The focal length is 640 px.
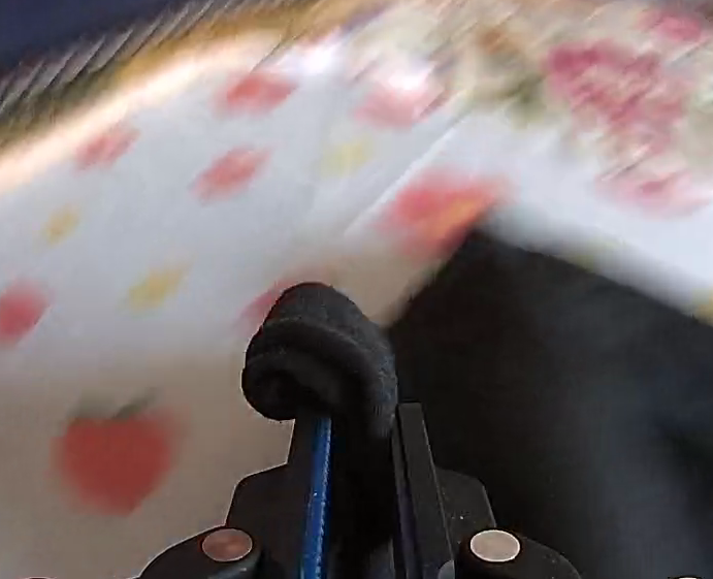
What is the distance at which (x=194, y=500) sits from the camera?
0.631ft

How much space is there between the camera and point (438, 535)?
0.255ft

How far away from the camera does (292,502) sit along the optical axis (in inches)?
3.41

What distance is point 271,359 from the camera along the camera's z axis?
4.31 inches

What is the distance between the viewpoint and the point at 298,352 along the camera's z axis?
0.109 metres
